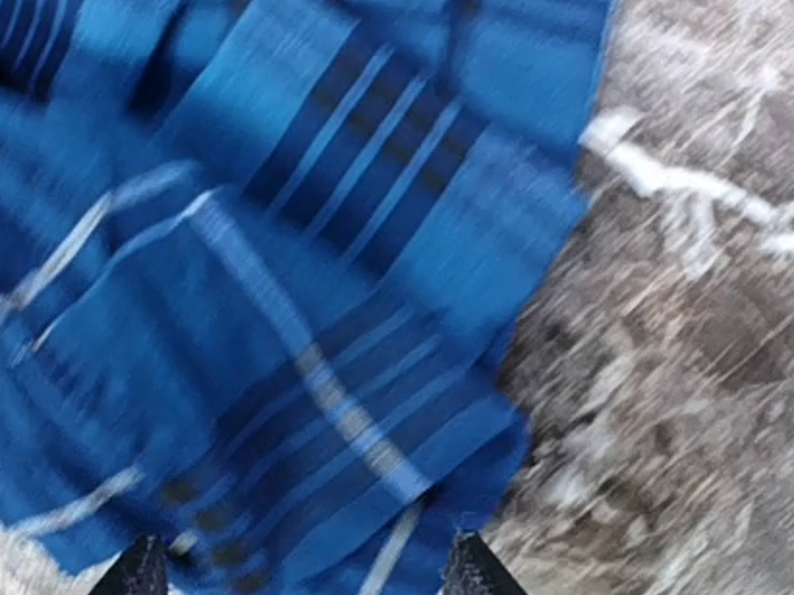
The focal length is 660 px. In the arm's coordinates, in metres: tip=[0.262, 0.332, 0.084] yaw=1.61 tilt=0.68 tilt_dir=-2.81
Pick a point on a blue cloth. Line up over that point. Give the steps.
Blue cloth: pixel (169, 157)
Going straight down, the gripper lands at: (340, 520)
Error right in the image ≈ -0.034 m
Error up in the image ≈ 0.074 m
Image right, in the arm's axes = (cos(yaw), sin(yaw)) = (cos(1.61), sin(1.61)) = (-0.039, 0.999)
Image up, in the arm's axes = (-sin(yaw), cos(yaw)) = (-0.999, -0.039)
Move = error right × image right + error up × image up = -0.034 × (-0.039, 0.999) + 0.074 × (-0.999, -0.039) = (-0.073, -0.037) m
Target = tip + move = (0.262, 0.332) + (-0.073, -0.037) = (0.189, 0.295) m
Length of the move = √((-0.073)² + (-0.037)²) = 0.082 m
Lined up already (within 0.02 m)? 0.082 ≥ 0.02, so no
